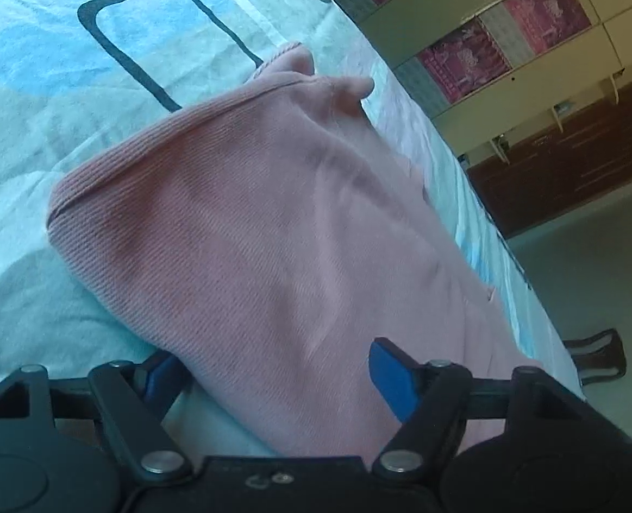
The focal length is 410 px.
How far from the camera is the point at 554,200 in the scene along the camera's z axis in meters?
3.034

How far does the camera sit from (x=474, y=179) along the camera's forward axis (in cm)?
304.3

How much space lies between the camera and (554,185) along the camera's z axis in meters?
2.933

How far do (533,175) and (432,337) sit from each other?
3.244 m

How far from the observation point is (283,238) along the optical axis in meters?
0.193

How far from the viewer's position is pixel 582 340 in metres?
2.313

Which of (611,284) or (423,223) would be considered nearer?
(423,223)

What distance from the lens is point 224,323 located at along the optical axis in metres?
0.141

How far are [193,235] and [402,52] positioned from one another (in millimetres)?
2380

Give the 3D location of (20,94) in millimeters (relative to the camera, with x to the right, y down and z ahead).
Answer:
(-116, -65, 120)

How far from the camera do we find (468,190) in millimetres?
506

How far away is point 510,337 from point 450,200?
0.567 ft

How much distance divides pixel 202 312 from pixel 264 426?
5.1cm

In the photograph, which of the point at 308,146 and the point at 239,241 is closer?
the point at 239,241

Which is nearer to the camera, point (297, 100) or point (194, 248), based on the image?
point (194, 248)

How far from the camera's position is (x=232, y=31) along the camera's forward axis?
24.8 centimetres

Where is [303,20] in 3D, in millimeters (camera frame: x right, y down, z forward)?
(-8, -225, 341)
